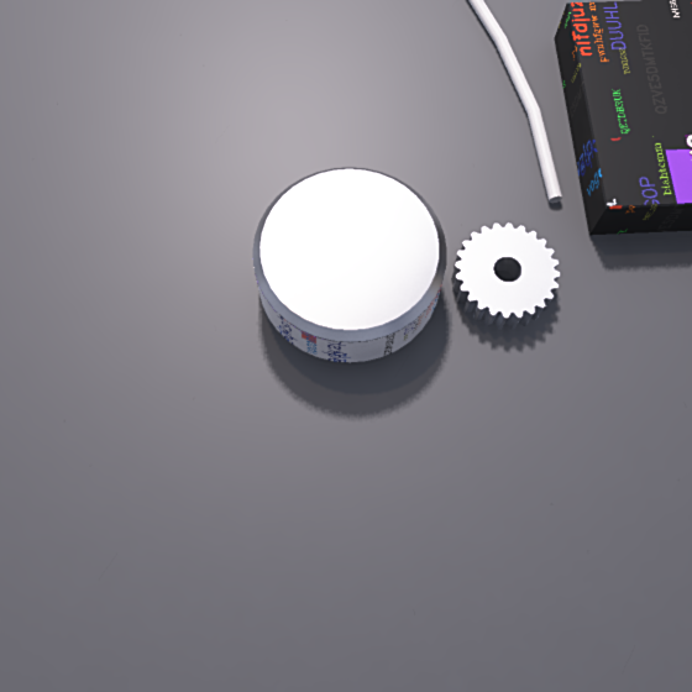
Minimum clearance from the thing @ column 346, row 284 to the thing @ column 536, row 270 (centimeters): 0.6
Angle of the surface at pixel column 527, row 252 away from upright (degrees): 90
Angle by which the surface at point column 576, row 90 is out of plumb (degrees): 1
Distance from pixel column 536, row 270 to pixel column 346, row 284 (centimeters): 9.1
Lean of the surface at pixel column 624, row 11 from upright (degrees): 90
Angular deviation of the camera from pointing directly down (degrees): 20
